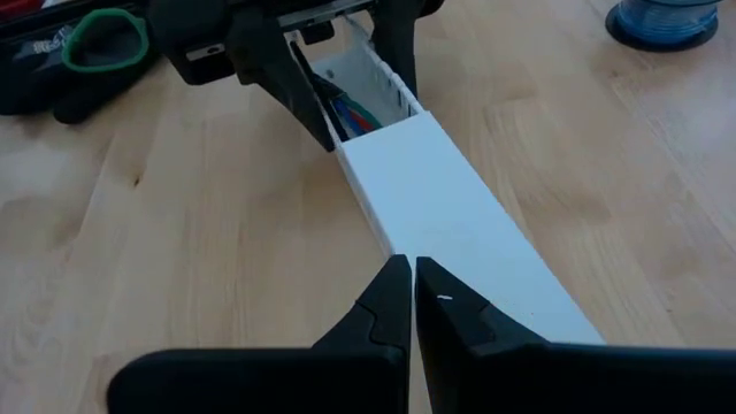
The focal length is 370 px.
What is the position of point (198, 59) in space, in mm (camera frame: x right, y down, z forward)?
(-95, -82, 204)

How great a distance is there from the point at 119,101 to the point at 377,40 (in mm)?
286

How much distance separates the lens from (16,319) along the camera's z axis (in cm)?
24.6

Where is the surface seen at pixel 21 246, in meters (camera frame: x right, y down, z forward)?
(-0.266, 0.029, 0.282)

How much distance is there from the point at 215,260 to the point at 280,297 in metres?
0.056

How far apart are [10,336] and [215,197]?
0.153 metres

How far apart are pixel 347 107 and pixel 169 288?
0.527 feet

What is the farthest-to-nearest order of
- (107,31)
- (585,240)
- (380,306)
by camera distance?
(107,31)
(585,240)
(380,306)

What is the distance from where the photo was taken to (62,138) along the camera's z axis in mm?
349

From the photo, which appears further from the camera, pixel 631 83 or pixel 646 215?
pixel 631 83

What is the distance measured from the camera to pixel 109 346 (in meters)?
0.222

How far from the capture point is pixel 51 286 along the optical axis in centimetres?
25.5

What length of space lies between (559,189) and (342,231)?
132 millimetres

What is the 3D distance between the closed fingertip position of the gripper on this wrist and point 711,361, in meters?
0.078

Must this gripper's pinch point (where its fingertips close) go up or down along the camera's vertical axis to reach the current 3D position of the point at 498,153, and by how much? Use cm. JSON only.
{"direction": "up", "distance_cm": 5.4}

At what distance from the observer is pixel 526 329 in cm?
6.3

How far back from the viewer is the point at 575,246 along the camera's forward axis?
0.651 feet

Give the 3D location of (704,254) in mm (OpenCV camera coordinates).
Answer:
(164, 23, 183)

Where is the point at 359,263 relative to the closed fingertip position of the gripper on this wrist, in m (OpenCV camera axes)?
(-0.017, 0.014, 0.110)

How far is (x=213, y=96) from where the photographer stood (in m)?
0.340

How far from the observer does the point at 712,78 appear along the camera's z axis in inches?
9.39

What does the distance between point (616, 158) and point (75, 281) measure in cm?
36.0

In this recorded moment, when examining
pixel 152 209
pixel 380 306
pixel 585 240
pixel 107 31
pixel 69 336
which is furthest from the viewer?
pixel 107 31

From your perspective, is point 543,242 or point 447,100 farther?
point 447,100

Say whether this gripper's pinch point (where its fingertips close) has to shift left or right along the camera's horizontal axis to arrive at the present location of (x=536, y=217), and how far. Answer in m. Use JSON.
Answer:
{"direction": "right", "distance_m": 0.083}

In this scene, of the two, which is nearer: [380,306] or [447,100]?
[380,306]

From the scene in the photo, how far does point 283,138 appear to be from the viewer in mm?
290
